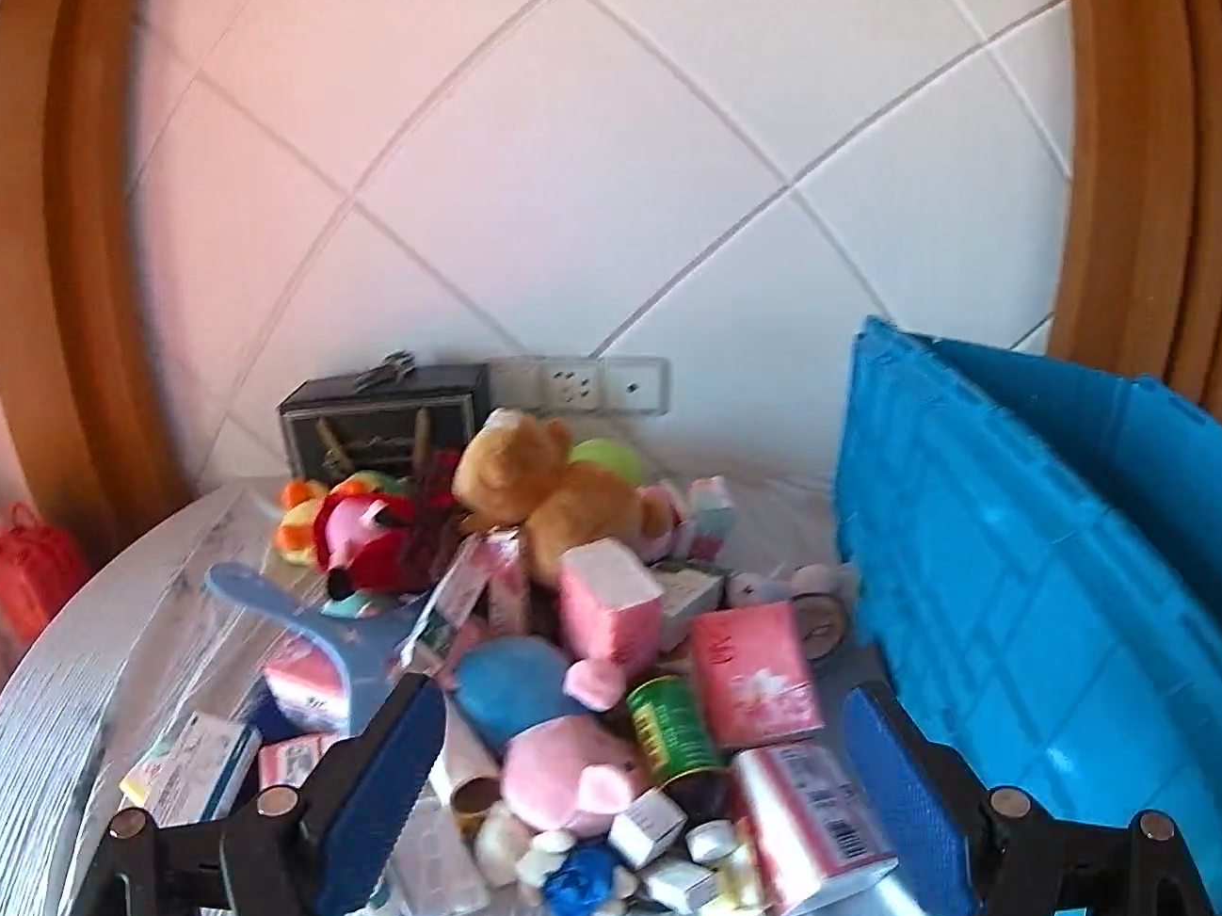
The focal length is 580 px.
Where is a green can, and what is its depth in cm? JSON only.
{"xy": [685, 767], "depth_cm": 34.9}
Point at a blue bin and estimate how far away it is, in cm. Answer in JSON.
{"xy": [1077, 605], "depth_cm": 18.3}
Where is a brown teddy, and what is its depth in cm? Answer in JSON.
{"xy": [512, 474], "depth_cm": 44.3}
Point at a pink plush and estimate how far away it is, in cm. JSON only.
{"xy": [570, 776], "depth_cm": 34.2}
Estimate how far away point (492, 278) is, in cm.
69.5
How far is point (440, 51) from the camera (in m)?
0.52
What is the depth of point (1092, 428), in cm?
50.9
